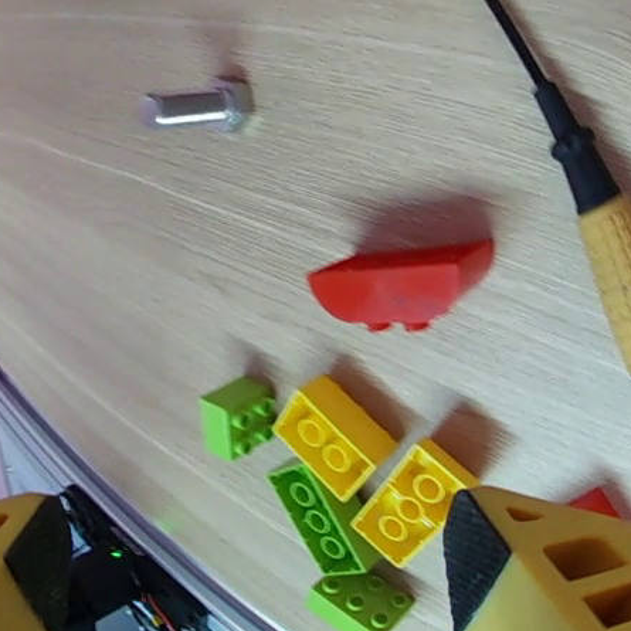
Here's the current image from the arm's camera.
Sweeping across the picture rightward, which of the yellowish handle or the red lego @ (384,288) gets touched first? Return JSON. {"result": "the red lego"}
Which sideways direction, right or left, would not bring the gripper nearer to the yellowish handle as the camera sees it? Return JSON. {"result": "left"}
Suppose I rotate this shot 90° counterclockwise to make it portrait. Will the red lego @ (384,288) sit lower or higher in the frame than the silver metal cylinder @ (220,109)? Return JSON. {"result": "higher"}
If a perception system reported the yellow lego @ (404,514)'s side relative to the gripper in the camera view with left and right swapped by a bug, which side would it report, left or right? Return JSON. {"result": "left"}
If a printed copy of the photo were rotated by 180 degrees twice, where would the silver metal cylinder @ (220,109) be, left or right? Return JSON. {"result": "left"}
